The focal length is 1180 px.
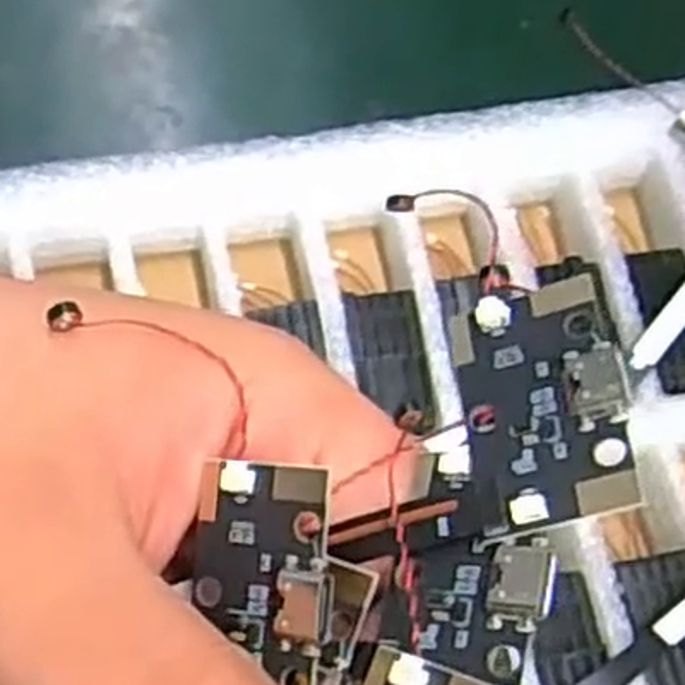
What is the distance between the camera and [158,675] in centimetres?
12.9

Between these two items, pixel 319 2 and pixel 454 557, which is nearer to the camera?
pixel 454 557

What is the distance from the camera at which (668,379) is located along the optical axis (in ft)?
0.986

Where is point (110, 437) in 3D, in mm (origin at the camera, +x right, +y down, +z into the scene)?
(-31, 13, 154)

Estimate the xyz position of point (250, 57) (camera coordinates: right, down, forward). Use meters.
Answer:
(-0.034, -0.105, 0.438)

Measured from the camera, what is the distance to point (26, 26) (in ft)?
1.417

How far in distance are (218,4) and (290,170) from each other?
0.154 metres

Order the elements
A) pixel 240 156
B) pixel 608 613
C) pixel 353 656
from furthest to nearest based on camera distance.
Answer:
pixel 240 156, pixel 608 613, pixel 353 656

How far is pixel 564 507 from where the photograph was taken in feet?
0.489

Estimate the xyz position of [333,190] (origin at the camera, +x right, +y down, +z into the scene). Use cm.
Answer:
(-0.3, -4.0, 31.8)

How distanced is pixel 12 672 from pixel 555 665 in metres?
0.168

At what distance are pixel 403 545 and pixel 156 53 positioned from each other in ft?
1.037

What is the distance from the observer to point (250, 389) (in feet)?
0.538

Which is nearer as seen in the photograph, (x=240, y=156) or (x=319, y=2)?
(x=240, y=156)

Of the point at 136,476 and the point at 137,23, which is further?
the point at 137,23

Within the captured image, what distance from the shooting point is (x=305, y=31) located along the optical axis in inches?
17.55

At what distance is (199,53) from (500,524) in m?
0.320

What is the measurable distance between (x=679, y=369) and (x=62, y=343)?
190 mm

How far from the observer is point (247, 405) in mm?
163

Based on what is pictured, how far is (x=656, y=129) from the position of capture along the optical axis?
0.327 m

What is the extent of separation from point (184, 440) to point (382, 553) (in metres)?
0.031

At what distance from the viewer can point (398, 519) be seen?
0.156 metres

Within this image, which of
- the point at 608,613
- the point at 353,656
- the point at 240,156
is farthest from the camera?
the point at 240,156
